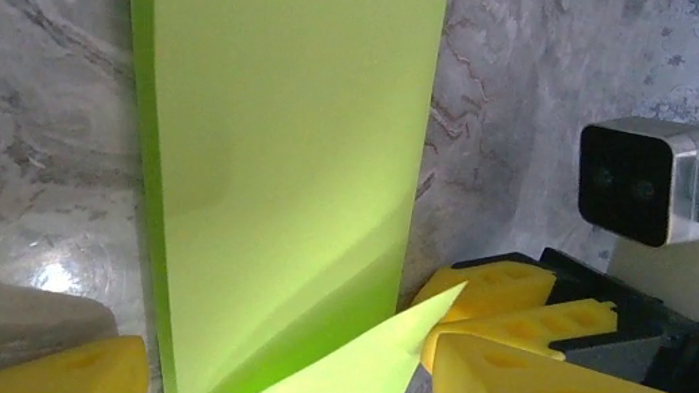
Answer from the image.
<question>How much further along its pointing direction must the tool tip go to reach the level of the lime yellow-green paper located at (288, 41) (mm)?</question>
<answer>24 mm</answer>
